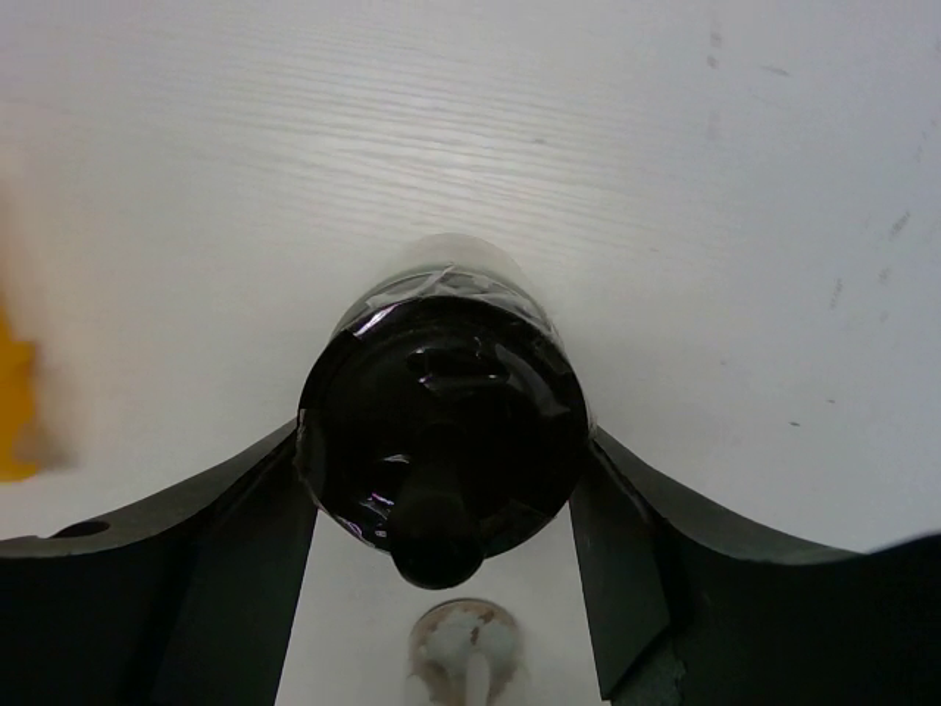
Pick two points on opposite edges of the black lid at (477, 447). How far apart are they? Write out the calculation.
Real size ≈ 6.1 cm
Endpoints: (335, 330), (557, 513)
Size in pixels = sqrt((557 - 335)^2 + (513 - 330)^2) = 288 px
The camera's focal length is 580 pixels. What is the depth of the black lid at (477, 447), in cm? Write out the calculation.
Depth = focal length * real size / size in pixels = 580 * 6.1 / 288 = 12.3 cm
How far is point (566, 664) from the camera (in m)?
0.321
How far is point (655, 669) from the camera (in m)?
0.078
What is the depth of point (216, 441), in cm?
29.2
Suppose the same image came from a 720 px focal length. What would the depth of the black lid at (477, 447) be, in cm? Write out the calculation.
Depth = focal length * real size / size in pixels = 720 * 6.1 / 288 = 15.2 cm
